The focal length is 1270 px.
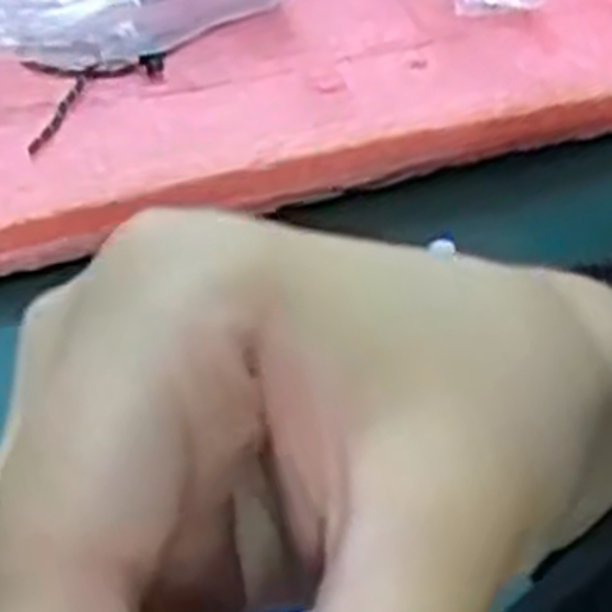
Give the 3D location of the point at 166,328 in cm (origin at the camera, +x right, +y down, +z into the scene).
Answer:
(-1.4, 0.2, 13.1)

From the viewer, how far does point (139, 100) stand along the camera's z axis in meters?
0.60

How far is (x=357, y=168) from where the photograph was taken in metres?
0.53

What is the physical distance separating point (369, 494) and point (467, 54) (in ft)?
1.66

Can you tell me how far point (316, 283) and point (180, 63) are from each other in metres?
0.48

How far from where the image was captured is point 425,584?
12.8cm

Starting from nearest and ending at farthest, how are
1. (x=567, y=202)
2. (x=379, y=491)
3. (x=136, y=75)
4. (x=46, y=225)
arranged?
(x=379, y=491), (x=46, y=225), (x=567, y=202), (x=136, y=75)

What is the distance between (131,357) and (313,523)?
28 mm

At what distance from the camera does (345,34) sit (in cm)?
63.1

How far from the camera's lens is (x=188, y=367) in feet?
0.42

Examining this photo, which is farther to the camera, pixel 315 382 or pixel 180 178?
pixel 180 178

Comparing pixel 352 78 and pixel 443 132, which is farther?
pixel 352 78

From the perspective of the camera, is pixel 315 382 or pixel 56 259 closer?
pixel 315 382

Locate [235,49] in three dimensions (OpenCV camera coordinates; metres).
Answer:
(-0.033, -0.122, 0.612)

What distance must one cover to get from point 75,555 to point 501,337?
0.07 meters

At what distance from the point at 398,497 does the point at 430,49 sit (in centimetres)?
51.0

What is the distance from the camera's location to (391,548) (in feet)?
0.43

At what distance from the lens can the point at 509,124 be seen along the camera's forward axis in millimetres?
535

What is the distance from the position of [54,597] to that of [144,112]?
496 mm

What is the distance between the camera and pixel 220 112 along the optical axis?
22.94 inches

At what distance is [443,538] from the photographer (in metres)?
0.13

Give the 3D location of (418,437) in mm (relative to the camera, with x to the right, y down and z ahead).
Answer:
(12, 14, 137)

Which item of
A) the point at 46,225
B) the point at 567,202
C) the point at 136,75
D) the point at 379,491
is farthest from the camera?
the point at 136,75
